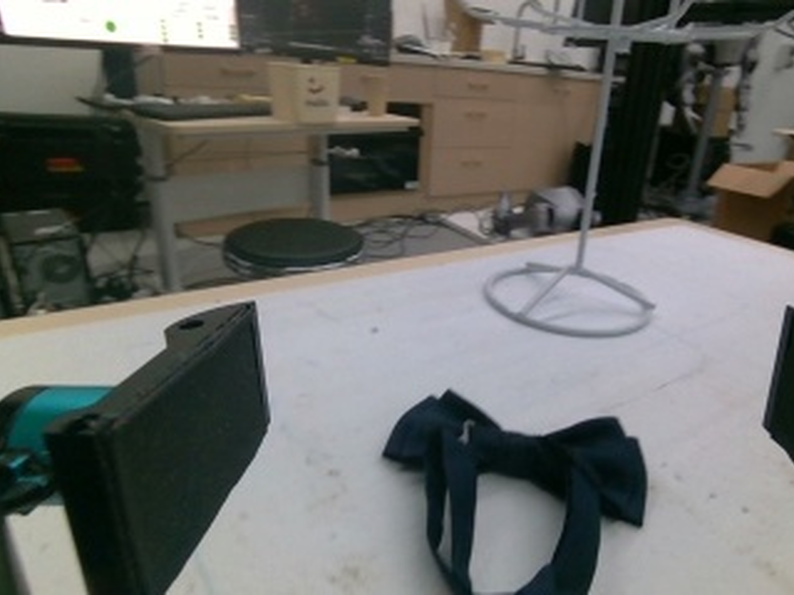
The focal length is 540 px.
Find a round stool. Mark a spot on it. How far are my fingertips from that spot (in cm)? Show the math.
Where the fingertips would meet: pixel (511, 327), depth ≈ 11.2 cm
Round stool: pixel (276, 246), depth ≈ 117.1 cm
Ahead = object depth - fingertip depth = 117.1 - 11.2 = 105.9 cm
Right of the fingertips ≈ -41.0 cm
Down from the fingertips ≈ -11.3 cm
Distance = √(ahead² + right² + down²) = √(105.9² + (-41.0)² + (-11.3)²) = 114.1 cm
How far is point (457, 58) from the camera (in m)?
2.786
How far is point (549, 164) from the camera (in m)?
3.376
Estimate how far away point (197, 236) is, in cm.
244.3
